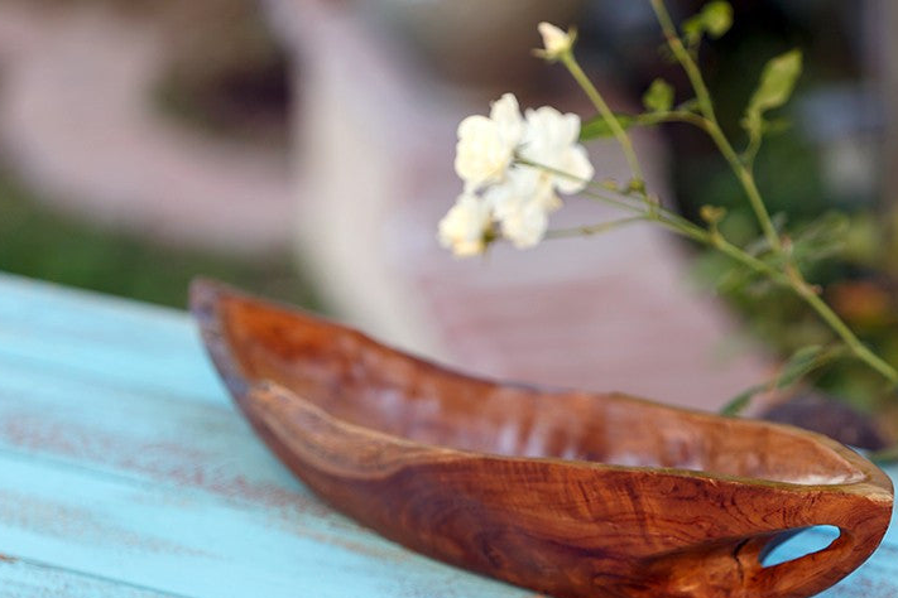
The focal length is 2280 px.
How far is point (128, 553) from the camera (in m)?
1.238
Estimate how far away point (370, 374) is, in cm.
137.5
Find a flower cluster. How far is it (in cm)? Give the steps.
Location: (513, 175)
Endpoints: (454, 252), (560, 112)
Apparent size = √((560 − 454)² + (252 − 112)²) = 176 px
Actual size ≈ 9.9 cm
Distance = focal length × actual size ÷ apparent size = 2280 × 9.9 ÷ 176 = 128.2 cm
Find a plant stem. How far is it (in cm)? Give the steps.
Location: (606, 117)
Endpoints: (567, 51), (644, 193)
Apparent size = √((644 − 567)² + (193 − 51)²) = 162 px
Actual size ≈ 9.2 cm
Distance = focal length × actual size ÷ apparent size = 2280 × 9.2 ÷ 162 = 129.5 cm
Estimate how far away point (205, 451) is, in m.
1.393
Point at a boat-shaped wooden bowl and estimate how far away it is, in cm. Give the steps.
Location: (546, 472)
Endpoints: (222, 376), (864, 558)
Apparent size = √((864 − 222)² + (558 − 376)²) = 667 px
Actual size ≈ 35.2 cm
Distance = focal length × actual size ÷ apparent size = 2280 × 35.2 ÷ 667 = 120.3 cm
